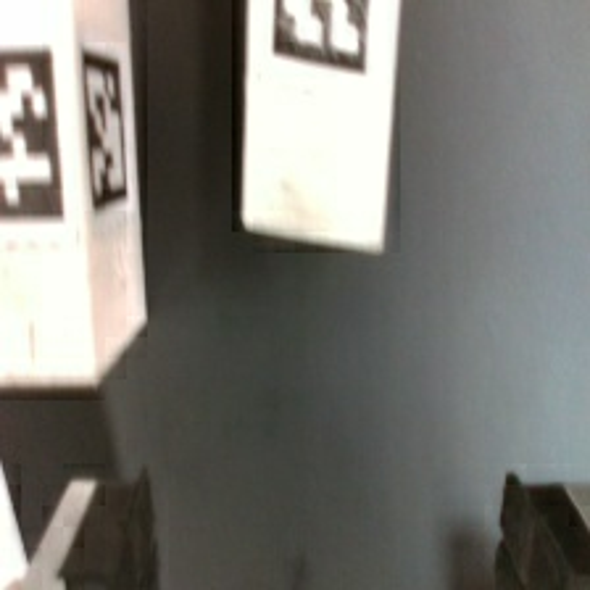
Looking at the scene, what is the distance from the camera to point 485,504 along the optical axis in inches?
5.28

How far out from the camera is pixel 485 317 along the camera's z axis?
0.127m

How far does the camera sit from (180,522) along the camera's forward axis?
5.31 inches

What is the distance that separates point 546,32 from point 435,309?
0.053 meters

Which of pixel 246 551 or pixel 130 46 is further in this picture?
pixel 246 551

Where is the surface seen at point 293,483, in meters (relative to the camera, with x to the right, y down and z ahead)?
(-0.002, 0.035, 0.133)

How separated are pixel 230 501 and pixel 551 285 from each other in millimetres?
106

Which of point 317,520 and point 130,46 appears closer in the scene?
point 130,46

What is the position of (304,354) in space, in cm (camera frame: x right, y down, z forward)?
(0.2, 1.1, 12.8)

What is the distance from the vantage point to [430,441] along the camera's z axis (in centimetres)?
13.2

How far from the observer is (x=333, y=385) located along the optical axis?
129 mm

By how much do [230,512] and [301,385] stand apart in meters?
0.033

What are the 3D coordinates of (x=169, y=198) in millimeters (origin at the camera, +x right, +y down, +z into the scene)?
(-38, -15, 123)

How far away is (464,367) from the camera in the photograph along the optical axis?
129 mm

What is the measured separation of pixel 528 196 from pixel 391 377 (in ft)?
0.163

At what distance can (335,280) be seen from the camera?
0.126 metres

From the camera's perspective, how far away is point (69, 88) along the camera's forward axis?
81 millimetres

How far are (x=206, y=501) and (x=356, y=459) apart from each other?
0.049m

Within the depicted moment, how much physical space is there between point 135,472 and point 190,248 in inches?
1.78

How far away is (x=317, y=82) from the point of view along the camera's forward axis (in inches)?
3.47
